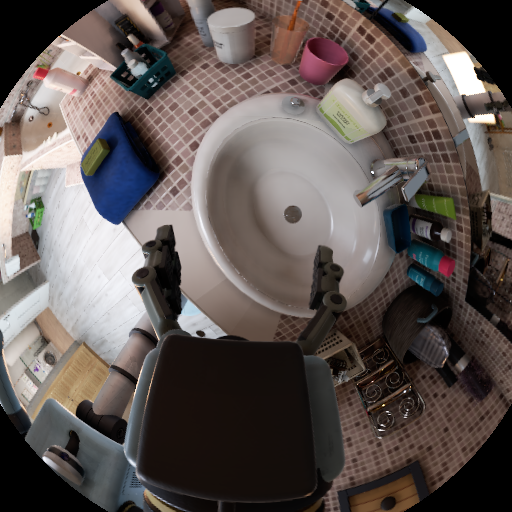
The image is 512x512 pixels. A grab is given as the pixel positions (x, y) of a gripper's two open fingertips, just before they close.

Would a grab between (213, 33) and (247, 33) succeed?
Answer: No

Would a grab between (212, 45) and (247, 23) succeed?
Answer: No

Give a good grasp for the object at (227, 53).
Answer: [[207, 31], [258, 25]]

